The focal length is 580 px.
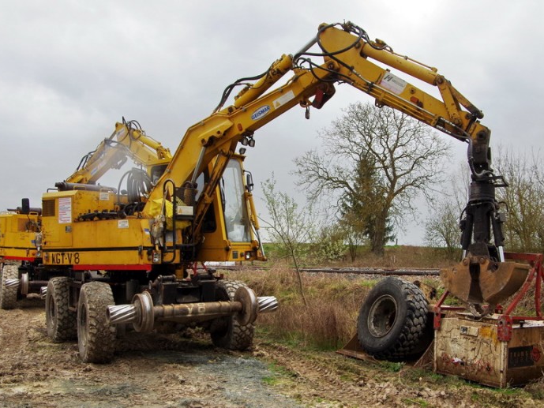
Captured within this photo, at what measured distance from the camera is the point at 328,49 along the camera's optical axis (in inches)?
314

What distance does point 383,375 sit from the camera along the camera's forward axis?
695 centimetres

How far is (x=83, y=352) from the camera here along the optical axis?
8.43m

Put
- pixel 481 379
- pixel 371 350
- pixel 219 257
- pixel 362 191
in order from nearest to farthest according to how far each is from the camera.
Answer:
pixel 481 379 < pixel 371 350 < pixel 219 257 < pixel 362 191

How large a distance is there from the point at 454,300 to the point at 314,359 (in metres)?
3.00

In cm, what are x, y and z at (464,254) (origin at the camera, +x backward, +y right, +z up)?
(-686, 229, -60)

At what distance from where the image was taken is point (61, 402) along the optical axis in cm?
604

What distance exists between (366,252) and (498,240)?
77.1ft

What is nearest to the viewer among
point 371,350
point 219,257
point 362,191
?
point 371,350

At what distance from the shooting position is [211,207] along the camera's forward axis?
9.41 meters

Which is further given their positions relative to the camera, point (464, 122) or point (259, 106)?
point (259, 106)

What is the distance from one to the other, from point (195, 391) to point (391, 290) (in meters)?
2.98

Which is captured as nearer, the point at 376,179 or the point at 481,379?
the point at 481,379

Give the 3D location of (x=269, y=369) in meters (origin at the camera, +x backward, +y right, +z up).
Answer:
(-7.67, -0.03, -2.19)

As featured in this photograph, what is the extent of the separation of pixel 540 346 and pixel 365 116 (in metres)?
25.9

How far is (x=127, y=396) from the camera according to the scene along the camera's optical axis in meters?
6.34

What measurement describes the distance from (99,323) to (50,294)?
2923 millimetres

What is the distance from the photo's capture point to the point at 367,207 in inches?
1191

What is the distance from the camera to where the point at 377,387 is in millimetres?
6394

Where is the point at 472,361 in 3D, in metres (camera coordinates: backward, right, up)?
(-6.39, 2.22, -1.75)

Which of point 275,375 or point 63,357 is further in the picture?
point 63,357

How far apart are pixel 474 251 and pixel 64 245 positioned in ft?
22.2

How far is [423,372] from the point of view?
6904 mm
